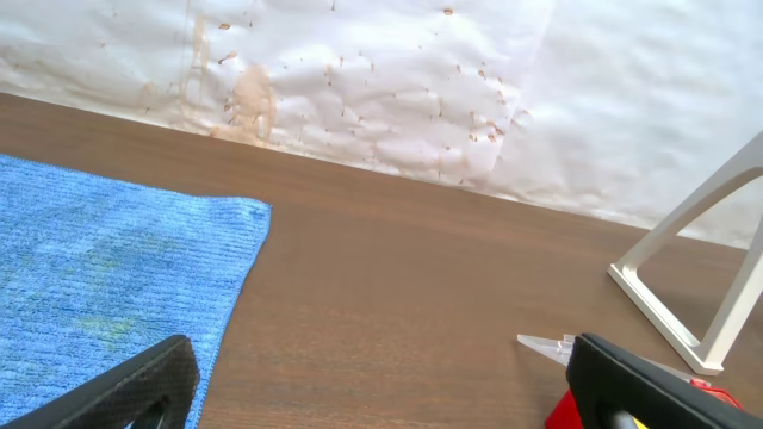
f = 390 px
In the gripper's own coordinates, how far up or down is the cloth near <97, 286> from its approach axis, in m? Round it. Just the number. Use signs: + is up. -0.10
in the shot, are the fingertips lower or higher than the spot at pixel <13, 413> higher
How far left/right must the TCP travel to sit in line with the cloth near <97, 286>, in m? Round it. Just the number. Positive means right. -0.22
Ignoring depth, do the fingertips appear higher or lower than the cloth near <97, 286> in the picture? lower
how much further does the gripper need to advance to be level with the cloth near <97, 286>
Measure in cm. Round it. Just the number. 15
